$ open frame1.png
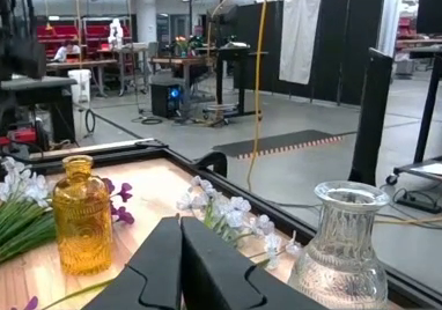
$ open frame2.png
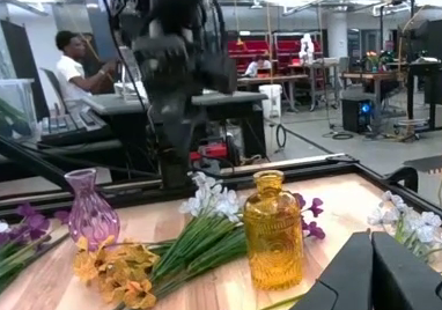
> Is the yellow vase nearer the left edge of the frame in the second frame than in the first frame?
no
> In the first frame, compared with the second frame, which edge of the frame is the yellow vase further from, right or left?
right
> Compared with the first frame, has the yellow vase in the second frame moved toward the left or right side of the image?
right
